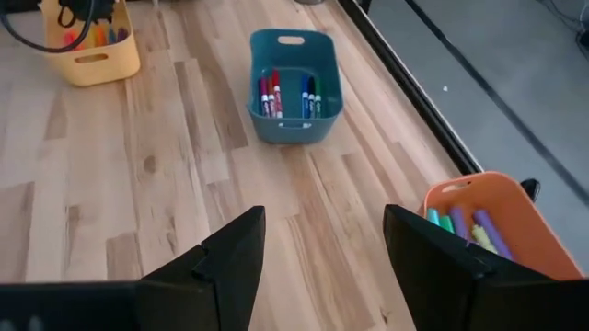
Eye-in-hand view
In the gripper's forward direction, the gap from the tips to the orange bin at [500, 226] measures 27.2 cm.
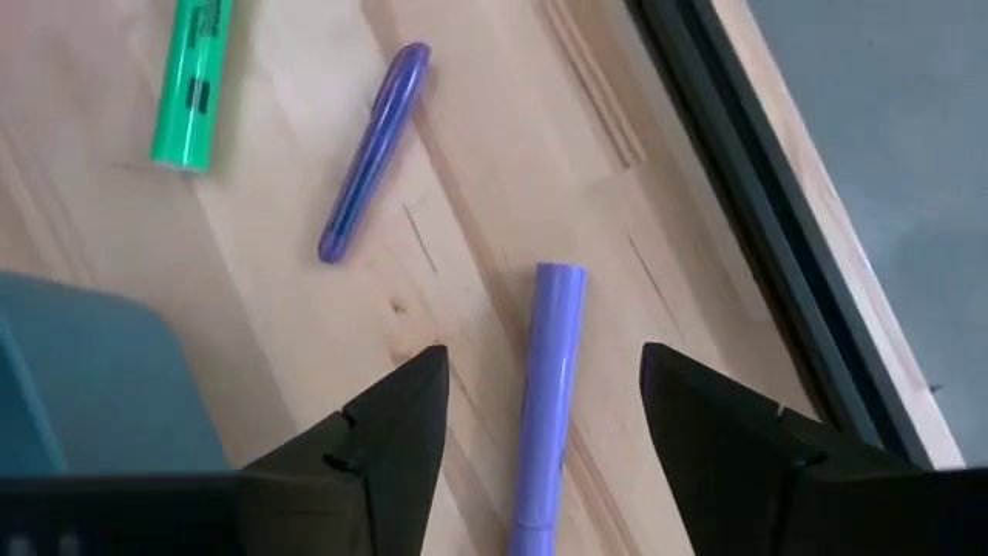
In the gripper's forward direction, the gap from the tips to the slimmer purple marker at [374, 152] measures 9.2 cm.
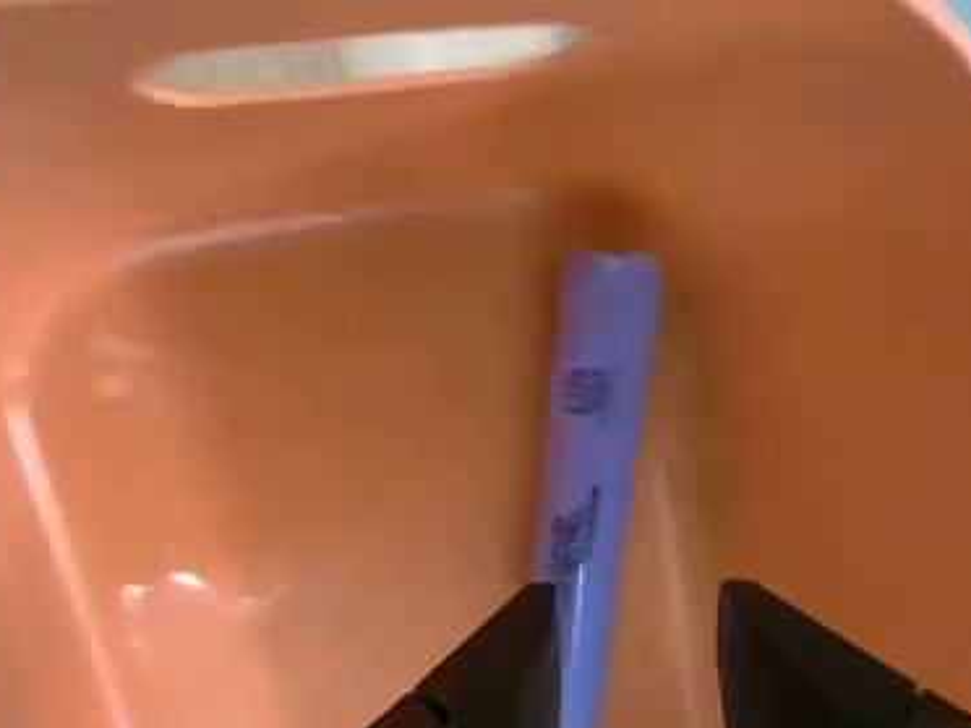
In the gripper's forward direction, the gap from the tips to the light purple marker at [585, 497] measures 4.9 cm.
